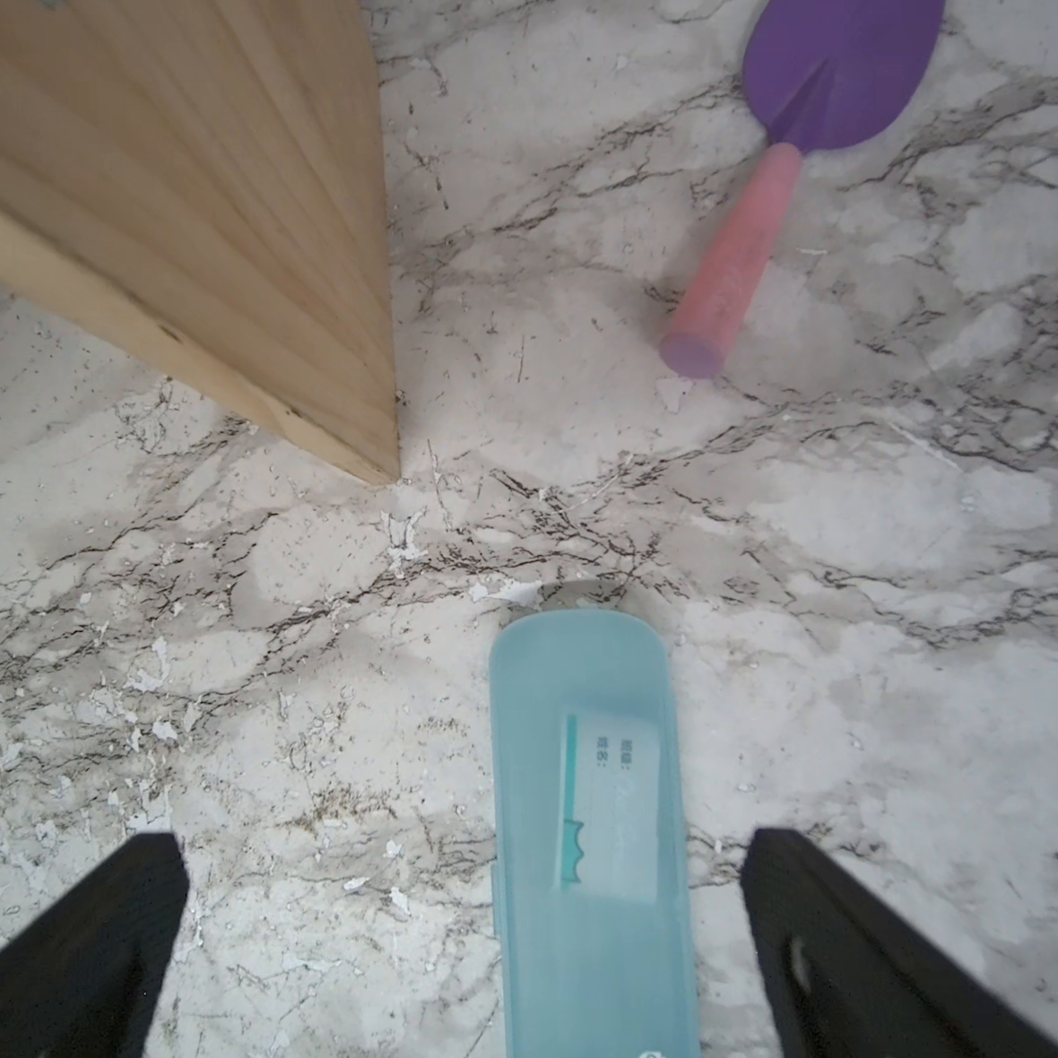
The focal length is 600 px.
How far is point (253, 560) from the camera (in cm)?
28.8
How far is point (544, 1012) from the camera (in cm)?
24.1
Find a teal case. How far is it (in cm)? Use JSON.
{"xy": [588, 879], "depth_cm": 24.1}
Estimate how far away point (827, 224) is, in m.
0.263
